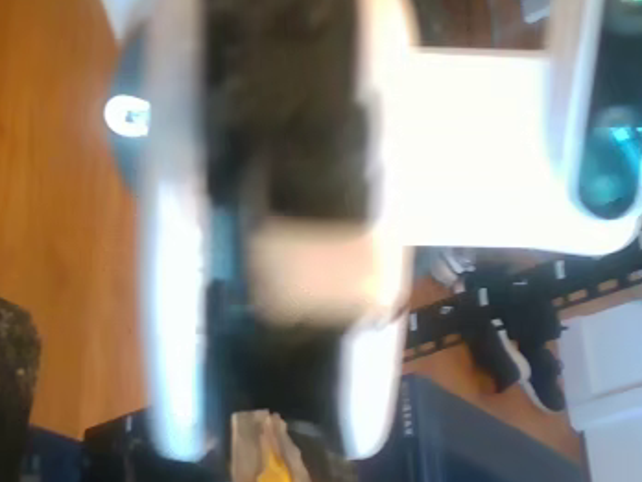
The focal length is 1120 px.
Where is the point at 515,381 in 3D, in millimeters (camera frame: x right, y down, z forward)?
(578, 417, 3334)

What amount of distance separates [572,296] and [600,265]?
0.021m

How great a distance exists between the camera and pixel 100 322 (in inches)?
86.45

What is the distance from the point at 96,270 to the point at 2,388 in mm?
1614

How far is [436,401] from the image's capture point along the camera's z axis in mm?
598

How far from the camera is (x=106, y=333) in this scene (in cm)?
220.1

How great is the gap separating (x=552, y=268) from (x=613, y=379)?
11.001 feet

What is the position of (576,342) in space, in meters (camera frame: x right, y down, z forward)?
(0.898, 0.358, 3.964)

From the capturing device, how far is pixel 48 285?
6.933ft

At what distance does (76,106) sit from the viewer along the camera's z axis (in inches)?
92.75

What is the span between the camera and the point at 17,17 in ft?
7.542

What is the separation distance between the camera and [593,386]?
150.81 inches

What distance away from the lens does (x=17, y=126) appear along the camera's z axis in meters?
2.191

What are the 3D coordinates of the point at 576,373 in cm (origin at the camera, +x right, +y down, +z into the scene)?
(88.4, 46.1, 389.8)

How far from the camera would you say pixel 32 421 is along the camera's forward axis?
73.4 centimetres
